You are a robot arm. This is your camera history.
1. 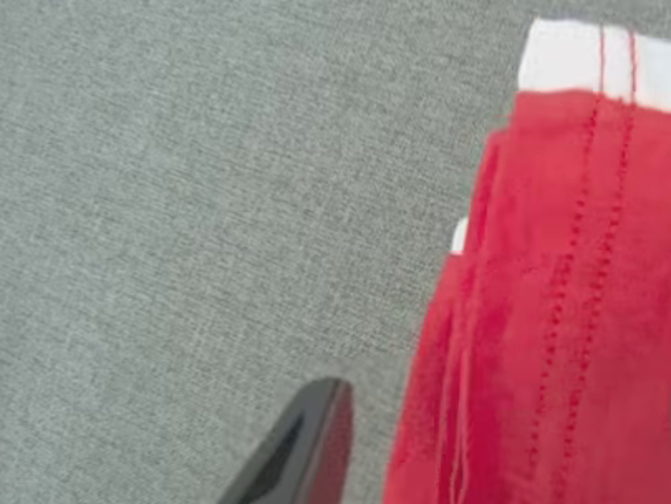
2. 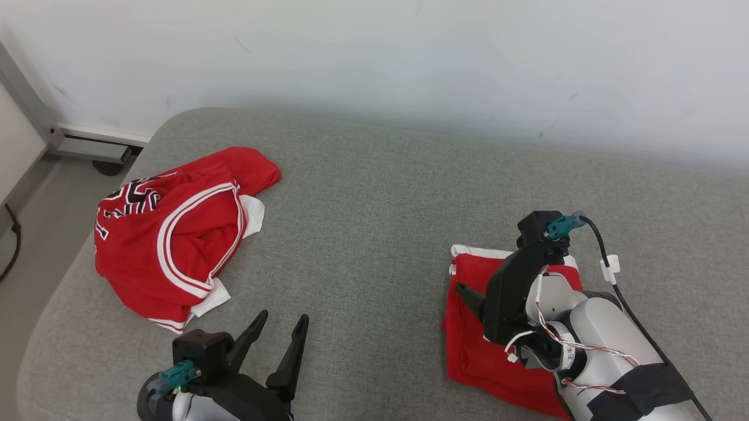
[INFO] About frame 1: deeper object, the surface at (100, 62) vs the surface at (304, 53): The surface at (100, 62).
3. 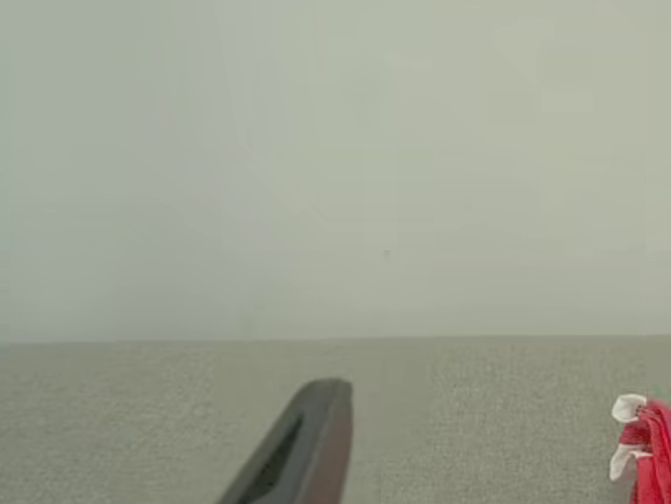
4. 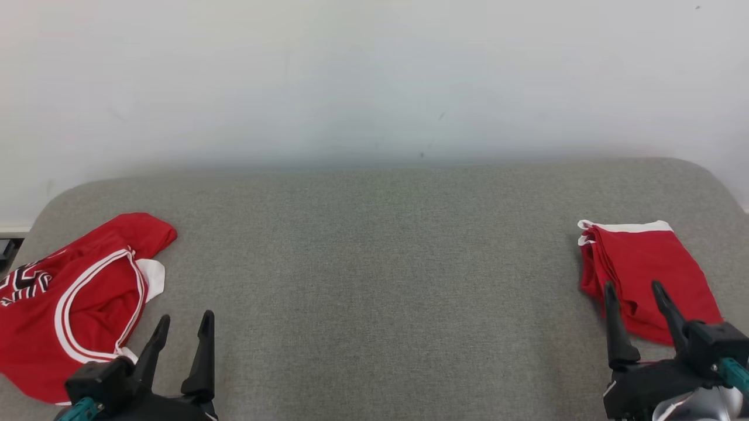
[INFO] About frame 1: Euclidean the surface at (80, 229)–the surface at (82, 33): 6.3 centimetres.
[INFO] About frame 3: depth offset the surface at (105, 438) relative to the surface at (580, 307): -20.3 centimetres.
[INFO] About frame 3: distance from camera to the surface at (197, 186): 63.3 centimetres.
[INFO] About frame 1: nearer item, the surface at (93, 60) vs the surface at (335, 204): The surface at (335, 204).
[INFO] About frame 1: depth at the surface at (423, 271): 18.5 centimetres.
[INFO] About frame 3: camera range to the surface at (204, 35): 59.0 centimetres.
